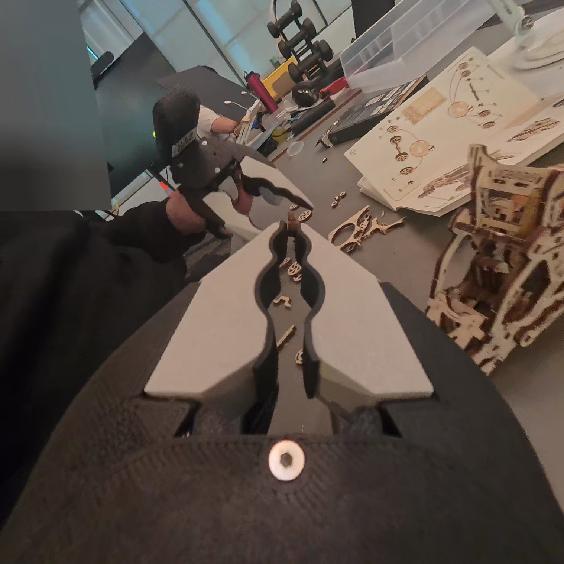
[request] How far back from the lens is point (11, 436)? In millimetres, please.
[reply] About 198 mm
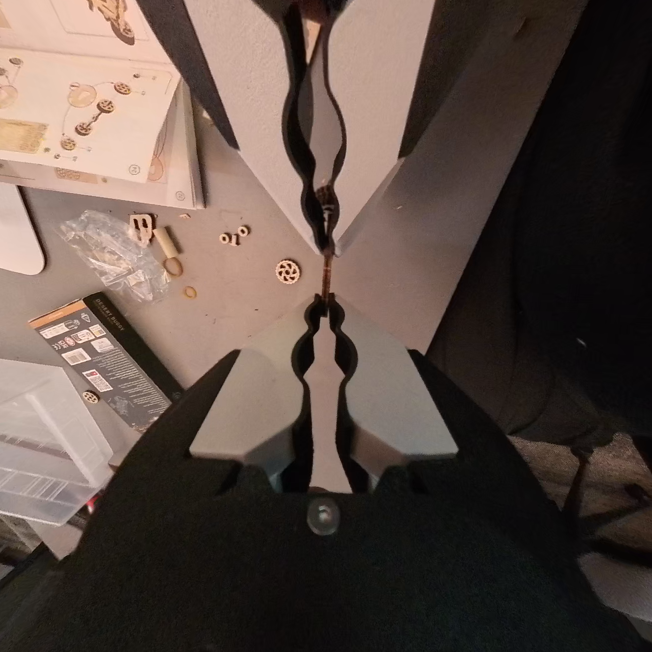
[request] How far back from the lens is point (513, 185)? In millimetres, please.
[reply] About 186 mm
